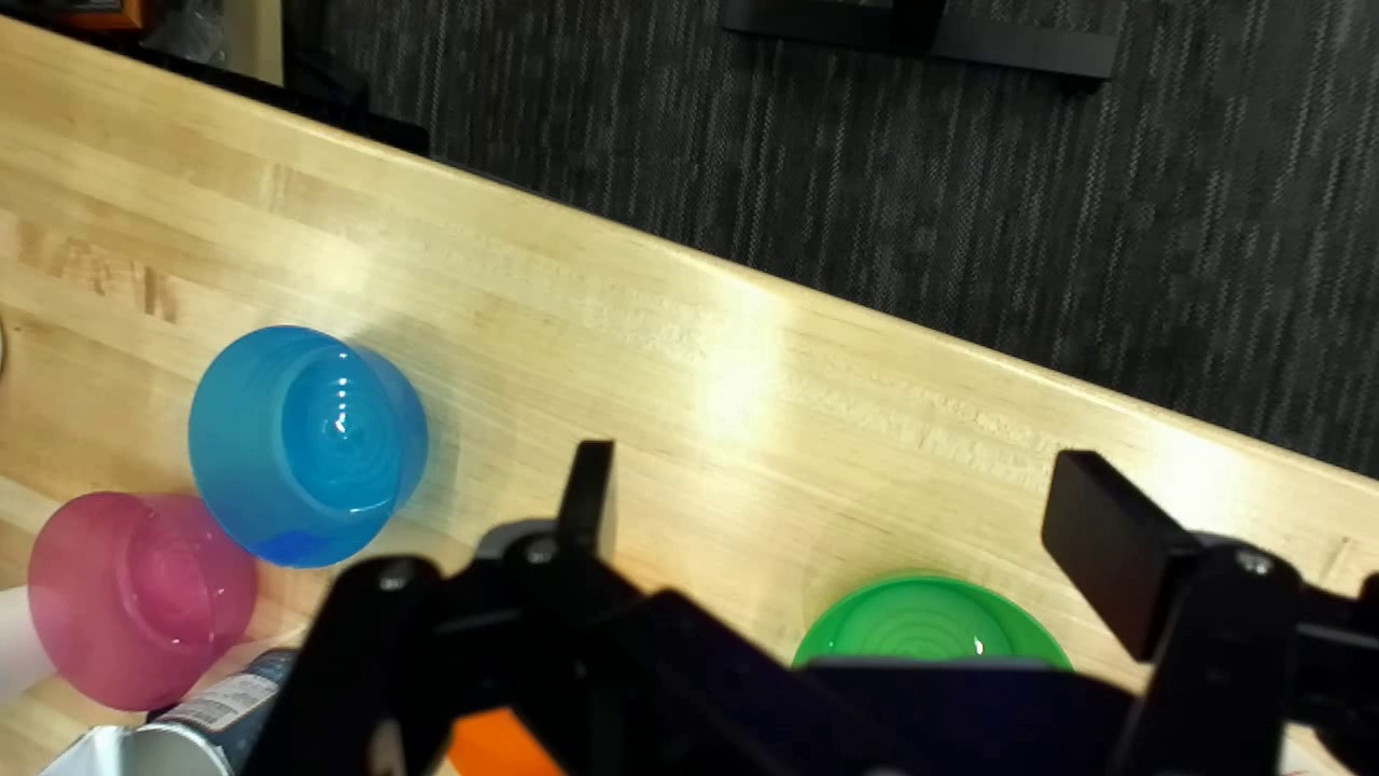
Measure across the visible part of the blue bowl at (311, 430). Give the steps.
True size ≈ 12.1 cm
Opposite edges: (223, 528), (376, 355)
Size in pixels = √((376 − 223)² + (528 − 355)²) = 231 px
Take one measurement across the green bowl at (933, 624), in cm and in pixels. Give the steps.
True size ≈ 9.7 cm
Opposite edges: (816, 619), (1039, 622)
Size in pixels = √((1039 − 816)² + (622 − 619)²) = 223 px
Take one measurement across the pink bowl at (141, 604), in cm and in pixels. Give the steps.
True size ≈ 12.5 cm
Opposite edges: (57, 509), (206, 671)
Size in pixels = √((206 − 57)² + (671 − 509)²) = 220 px
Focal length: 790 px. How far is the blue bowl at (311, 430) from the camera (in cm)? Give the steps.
Depth = focal length × true size / size in pixels = 790 × 12.1 / 231 = 41.4 cm
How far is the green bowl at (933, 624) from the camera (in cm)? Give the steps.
Depth = focal length × true size / size in pixels = 790 × 9.7 / 223 = 34.4 cm
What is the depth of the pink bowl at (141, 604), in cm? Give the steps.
Depth = focal length × true size / size in pixels = 790 × 12.5 / 220 = 44.9 cm
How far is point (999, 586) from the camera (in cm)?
36.8
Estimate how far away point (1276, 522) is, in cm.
33.9
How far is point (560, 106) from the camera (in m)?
1.23
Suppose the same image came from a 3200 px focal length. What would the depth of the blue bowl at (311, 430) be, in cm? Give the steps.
Depth = focal length × true size / size in pixels = 3200 × 12.1 / 231 = 167.6 cm
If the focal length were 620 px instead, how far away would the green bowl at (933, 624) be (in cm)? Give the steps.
Depth = focal length × true size / size in pixels = 620 × 9.7 / 223 = 27.0 cm
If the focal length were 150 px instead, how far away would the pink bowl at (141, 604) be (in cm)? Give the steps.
Depth = focal length × true size / size in pixels = 150 × 12.5 / 220 = 8.5 cm
